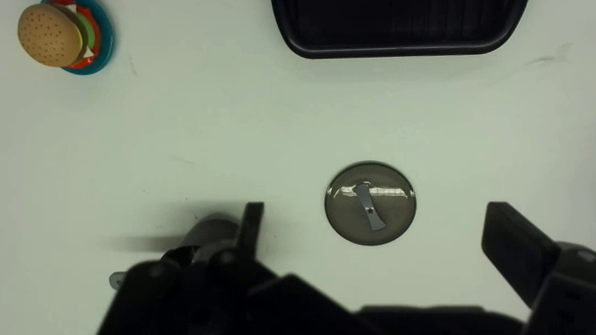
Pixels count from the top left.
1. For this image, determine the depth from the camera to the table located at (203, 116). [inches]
About 20.0 in
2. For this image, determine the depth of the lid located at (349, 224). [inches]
About 20.7 in
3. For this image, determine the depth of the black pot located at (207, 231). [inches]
About 19.8 in
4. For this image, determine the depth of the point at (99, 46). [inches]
About 18.9 in
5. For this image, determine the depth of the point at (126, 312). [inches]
About 3.6 in
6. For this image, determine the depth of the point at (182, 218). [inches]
About 21.9 in
